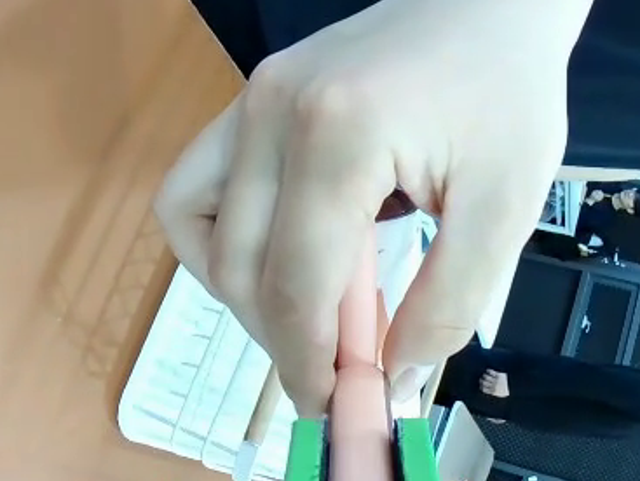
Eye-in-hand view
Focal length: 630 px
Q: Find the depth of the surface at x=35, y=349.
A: 40.0 cm
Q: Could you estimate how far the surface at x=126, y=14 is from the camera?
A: 41.4 cm
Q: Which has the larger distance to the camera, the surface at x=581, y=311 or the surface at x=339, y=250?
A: The surface at x=581, y=311
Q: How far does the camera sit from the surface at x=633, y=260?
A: 465.5 cm
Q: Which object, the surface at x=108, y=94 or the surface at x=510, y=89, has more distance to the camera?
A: The surface at x=108, y=94
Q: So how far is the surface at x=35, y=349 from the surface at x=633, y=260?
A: 504.5 cm
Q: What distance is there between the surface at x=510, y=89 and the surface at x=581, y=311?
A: 491.3 cm
